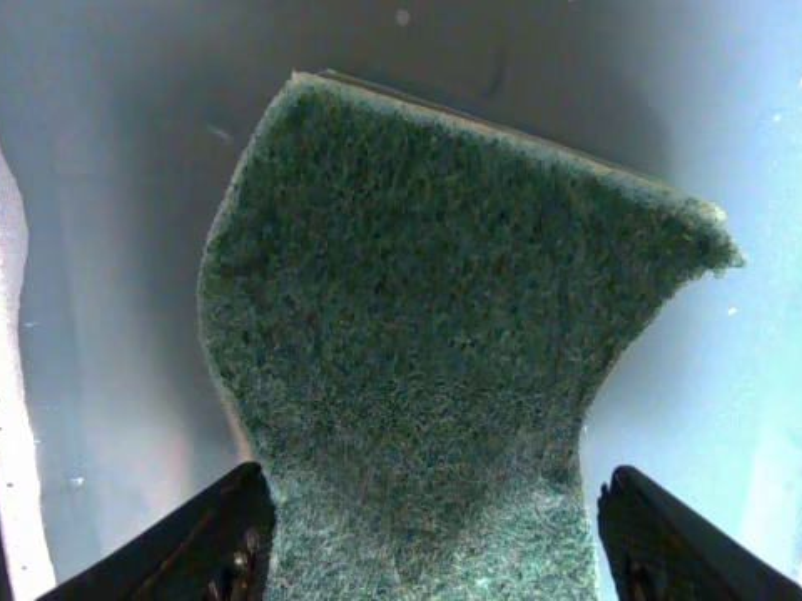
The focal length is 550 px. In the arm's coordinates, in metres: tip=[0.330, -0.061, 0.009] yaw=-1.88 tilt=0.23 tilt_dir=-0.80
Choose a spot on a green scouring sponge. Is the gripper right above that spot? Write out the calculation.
Green scouring sponge: pixel (435, 334)
Going straight down, the gripper lands at: (433, 493)
Offset right in the image ≈ -0.001 m
Offset up in the image ≈ 0.031 m
Image right, in the arm's axes = (cos(yaw), sin(yaw)) = (cos(-1.88), sin(-1.88)) = (-0.304, -0.953)
Image up, in the arm's axes = (-sin(yaw), cos(yaw)) = (0.953, -0.304)
Move = offset right · image right + offset up · image up = -0.001 · (-0.304, -0.953) + 0.031 · (0.953, -0.304) = (0.030, -0.008) m
New position = tip + move = (0.330, -0.061) + (0.030, -0.008) = (0.360, -0.069) m
Distance to move = √(0.030² + (-0.008)²) = 0.031 m
Lined up (within 0.02 m)? 0.031 ≥ 0.02, so no
